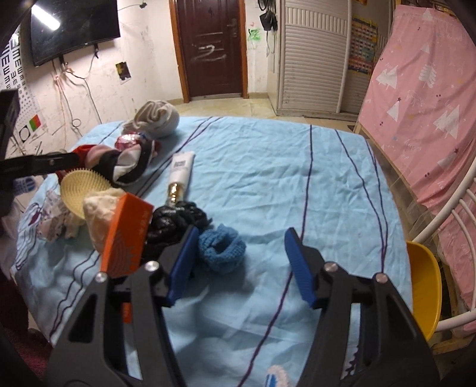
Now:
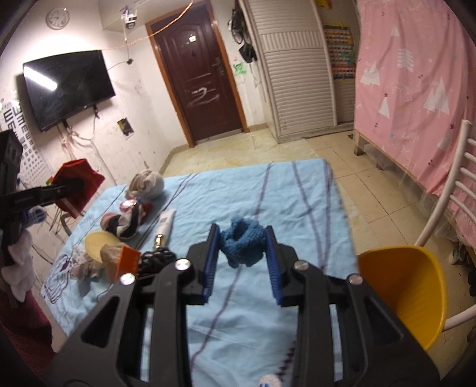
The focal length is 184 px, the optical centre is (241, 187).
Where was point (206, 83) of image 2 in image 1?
[216, 41]
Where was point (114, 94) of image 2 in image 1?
[118, 35]
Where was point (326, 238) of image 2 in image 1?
[384, 216]
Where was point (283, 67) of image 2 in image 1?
[301, 43]
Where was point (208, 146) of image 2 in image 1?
[204, 104]
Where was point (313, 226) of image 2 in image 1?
[370, 201]
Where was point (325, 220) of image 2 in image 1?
[379, 197]
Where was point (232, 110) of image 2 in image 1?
[236, 73]
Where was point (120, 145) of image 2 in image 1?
[114, 89]
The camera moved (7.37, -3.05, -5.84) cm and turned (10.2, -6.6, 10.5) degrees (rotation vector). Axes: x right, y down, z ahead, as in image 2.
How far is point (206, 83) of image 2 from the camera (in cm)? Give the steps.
In image 1: (216, 41)
Lens distortion: too large to triangulate
Depth: about 214.6 cm
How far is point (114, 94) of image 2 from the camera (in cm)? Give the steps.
In image 1: (118, 35)
Lens distortion: too large to triangulate
Depth: about 127.4 cm
